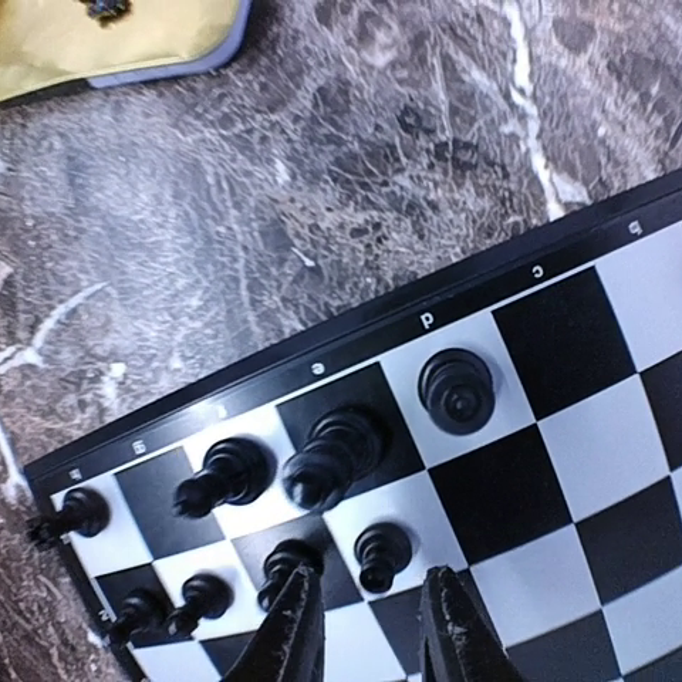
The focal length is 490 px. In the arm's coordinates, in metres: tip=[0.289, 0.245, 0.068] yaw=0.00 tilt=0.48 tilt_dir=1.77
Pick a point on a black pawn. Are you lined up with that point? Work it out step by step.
Black pawn: pixel (385, 546)
Going straight down, the gripper lands at: (381, 553)
Offset right in the picture ~ 0.001 m
Offset up in the picture ~ -0.001 m
Picture right, in the arm's axes = (cos(yaw), sin(yaw)) = (cos(0.00), sin(0.00)) = (1.000, 0.000)
Picture up, in the arm's axes = (-sin(yaw), cos(yaw)) = (0.000, 1.000)
Move = offset right * picture right + offset up * picture up = 0.001 * (1.000, 0.000) + (-0.001) * (0.000, 1.000) = (0.001, -0.001) m
Target = tip + move = (0.289, 0.245) + (0.001, -0.001) = (0.290, 0.244) m
Distance to move = sqrt(0.001**2 + (-0.001)**2) = 0.001 m
Lined up (within 0.02 m)? 0.001 < 0.02, so yes
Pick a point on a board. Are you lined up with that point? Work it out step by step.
Board: pixel (634, 517)
Going straight down, the gripper lands at: (381, 553)
Offset right in the picture ~ 0.071 m
Offset up in the picture ~ 0.002 m
Picture right, in the arm's axes = (cos(yaw), sin(yaw)) = (cos(0.00), sin(0.00)) = (1.000, 0.000)
Picture up, in the arm's axes = (-sin(yaw), cos(yaw)) = (0.000, 1.000)
Move = offset right * picture right + offset up * picture up = 0.071 * (1.000, 0.000) + 0.002 * (0.000, 1.000) = (0.071, 0.002) m
Target = tip + move = (0.289, 0.245) + (0.071, 0.002) = (0.360, 0.247) m
Distance to move = sqrt(0.071**2 + 0.002**2) = 0.071 m
Lined up (within 0.02 m)? 0.071 >= 0.02, so no
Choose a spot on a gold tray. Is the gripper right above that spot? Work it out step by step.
Gold tray: pixel (19, 49)
Going straight down, the gripper lands at: (381, 553)
Offset right in the picture ~ -0.175 m
Offset up in the picture ~ 0.195 m
Picture right, in the arm's axes = (cos(yaw), sin(yaw)) = (cos(0.00), sin(0.00)) = (1.000, 0.000)
Picture up, in the arm's axes = (-sin(yaw), cos(yaw)) = (0.000, 1.000)
Move = offset right * picture right + offset up * picture up = -0.175 * (1.000, 0.000) + 0.195 * (0.000, 1.000) = (-0.175, 0.195) m
Target = tip + move = (0.289, 0.245) + (-0.175, 0.195) = (0.114, 0.440) m
Distance to move = sqrt((-0.175)**2 + 0.195**2) = 0.262 m
Lined up (within 0.02 m)? 0.262 >= 0.02, so no
